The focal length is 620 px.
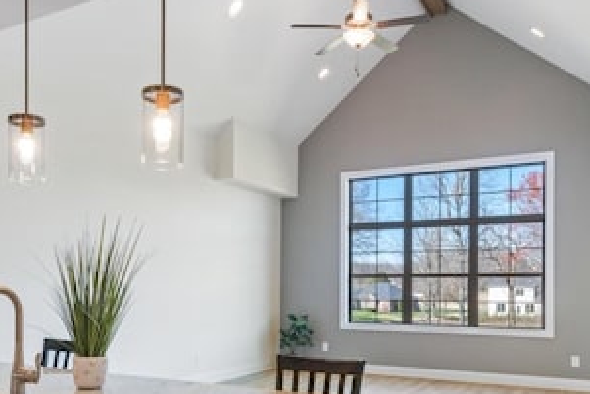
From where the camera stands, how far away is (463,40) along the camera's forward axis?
8278mm

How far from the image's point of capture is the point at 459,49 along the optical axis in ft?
27.2

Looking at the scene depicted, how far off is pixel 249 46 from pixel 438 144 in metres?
2.87

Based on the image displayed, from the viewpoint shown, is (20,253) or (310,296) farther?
(310,296)

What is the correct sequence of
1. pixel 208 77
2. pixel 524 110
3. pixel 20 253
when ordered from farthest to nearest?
pixel 524 110 → pixel 208 77 → pixel 20 253

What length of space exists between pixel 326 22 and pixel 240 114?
1400mm

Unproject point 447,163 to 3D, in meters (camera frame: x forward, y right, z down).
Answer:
(8.21, 1.89, -0.38)

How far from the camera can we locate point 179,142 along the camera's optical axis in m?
2.34

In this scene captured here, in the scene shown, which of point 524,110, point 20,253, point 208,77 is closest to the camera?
point 20,253

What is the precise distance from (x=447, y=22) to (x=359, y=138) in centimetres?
174

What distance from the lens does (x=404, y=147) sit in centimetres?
848

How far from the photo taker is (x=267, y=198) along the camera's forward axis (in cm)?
875

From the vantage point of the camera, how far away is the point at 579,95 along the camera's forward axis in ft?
25.1

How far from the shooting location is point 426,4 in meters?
8.24

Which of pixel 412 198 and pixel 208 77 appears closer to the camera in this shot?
pixel 208 77

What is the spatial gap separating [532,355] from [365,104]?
383 cm

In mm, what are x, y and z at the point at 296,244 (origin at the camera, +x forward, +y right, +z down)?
(9009, 8, 695)

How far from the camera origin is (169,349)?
655 cm

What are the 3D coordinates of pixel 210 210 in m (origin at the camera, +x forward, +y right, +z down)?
(7.44, -1.02, 0.18)

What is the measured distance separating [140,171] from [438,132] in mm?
3945

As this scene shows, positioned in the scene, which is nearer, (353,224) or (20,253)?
(20,253)

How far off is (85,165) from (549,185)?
5.28m

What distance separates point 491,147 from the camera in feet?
26.2
